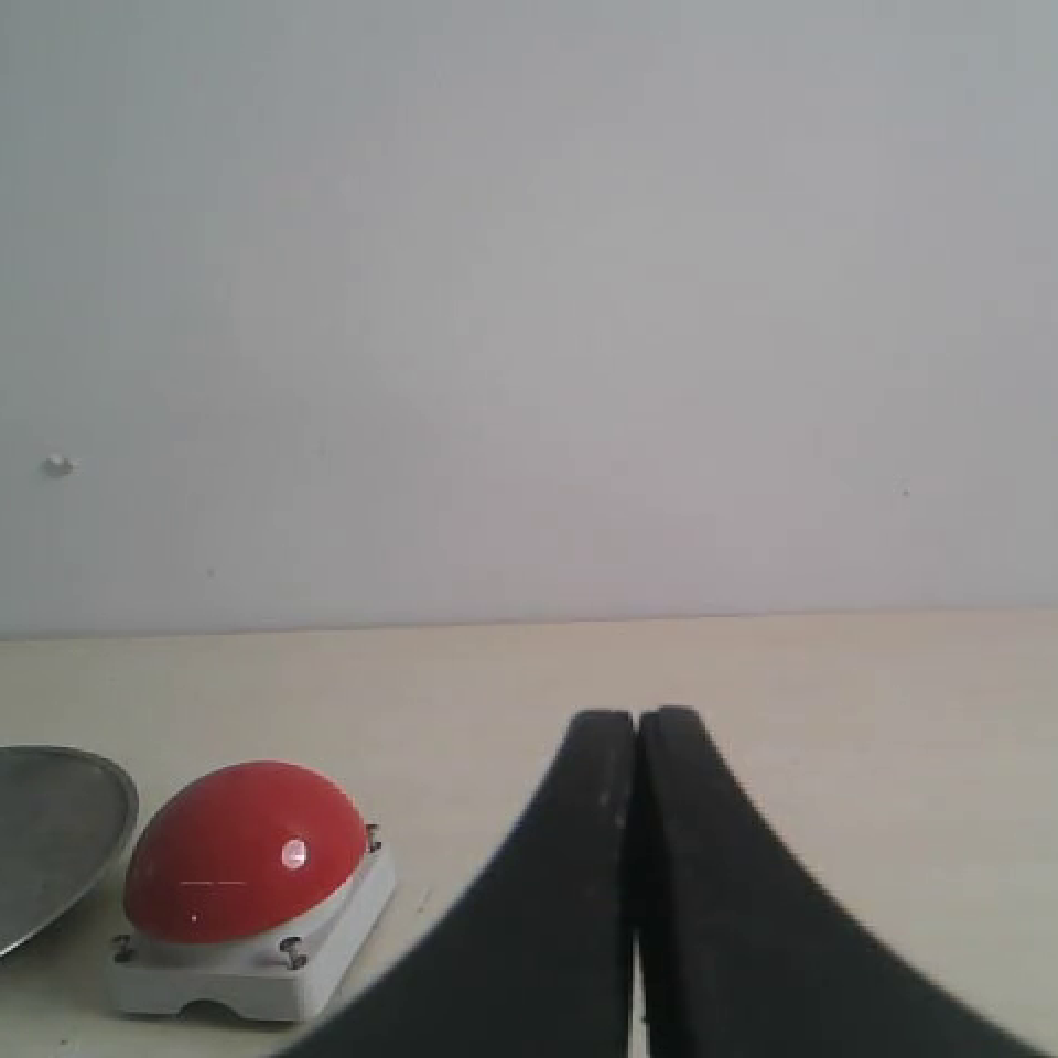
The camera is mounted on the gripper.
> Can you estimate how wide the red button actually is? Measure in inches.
3.8 inches
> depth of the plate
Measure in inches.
20.1 inches
